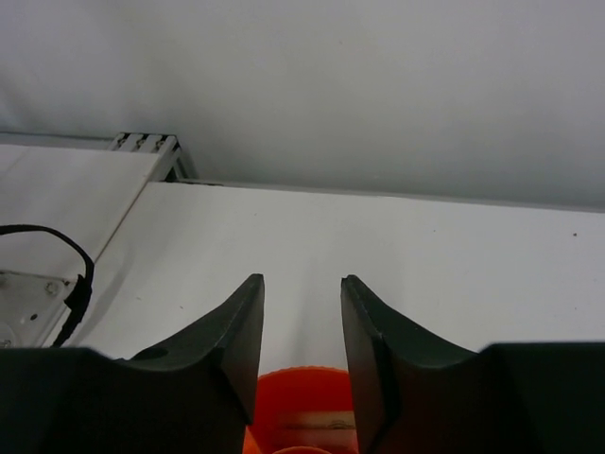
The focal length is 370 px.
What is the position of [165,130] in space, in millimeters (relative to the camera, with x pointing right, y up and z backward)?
(-205, 144, -530)

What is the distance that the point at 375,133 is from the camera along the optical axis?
0.471 metres

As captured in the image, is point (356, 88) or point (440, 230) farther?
point (356, 88)

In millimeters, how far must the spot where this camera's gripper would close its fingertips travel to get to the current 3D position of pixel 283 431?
119

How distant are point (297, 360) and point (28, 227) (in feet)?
1.101

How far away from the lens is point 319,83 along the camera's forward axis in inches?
17.15

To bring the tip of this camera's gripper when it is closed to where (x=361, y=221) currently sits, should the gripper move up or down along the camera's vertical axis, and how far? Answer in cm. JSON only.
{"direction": "up", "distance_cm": 3.2}

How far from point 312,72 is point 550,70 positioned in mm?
250

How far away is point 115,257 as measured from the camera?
1.277 feet

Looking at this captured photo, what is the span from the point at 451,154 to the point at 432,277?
0.201m

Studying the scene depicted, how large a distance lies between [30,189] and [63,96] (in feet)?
0.492

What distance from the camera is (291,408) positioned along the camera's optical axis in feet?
0.717

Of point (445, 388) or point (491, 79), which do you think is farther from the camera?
point (491, 79)

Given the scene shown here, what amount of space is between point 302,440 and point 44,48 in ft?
1.798

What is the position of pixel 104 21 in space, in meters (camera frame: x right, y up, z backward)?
(-0.237, 0.244, -0.426)

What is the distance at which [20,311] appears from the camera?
338 mm

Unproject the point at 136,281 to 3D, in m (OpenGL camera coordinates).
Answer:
(-0.172, -0.049, -0.368)

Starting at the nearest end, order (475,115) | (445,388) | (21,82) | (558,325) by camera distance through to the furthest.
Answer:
(445,388), (558,325), (475,115), (21,82)

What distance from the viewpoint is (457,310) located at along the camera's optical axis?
0.321 metres

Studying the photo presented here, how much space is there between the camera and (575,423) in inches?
1.17

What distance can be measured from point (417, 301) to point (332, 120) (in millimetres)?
253

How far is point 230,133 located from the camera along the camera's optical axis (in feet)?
1.683

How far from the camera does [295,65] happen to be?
424mm

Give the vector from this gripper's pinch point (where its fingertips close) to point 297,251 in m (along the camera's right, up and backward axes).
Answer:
(-0.009, 0.002, -0.227)

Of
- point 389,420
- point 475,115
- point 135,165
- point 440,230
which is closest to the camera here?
point 389,420

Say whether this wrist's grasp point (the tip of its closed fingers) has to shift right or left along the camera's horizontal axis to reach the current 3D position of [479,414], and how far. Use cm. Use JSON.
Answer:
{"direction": "right", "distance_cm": 2.2}

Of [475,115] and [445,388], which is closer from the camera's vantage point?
[445,388]
